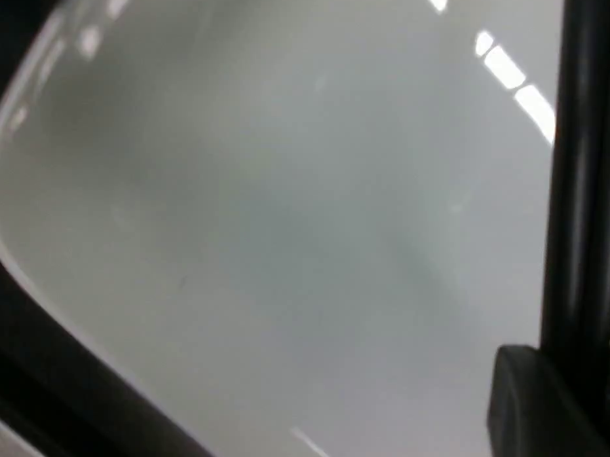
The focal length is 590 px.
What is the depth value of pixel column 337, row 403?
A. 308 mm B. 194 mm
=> B
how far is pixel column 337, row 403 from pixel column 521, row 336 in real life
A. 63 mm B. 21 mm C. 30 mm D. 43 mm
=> A
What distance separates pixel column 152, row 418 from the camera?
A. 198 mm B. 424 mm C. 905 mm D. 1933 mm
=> A
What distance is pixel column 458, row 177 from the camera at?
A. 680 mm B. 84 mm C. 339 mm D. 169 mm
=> D
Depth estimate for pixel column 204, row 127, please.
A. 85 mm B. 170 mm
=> B
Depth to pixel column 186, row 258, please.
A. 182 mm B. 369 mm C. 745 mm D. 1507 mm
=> A
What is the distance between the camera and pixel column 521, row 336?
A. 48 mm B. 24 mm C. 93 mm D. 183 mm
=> D
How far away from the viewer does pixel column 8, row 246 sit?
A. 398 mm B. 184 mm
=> B
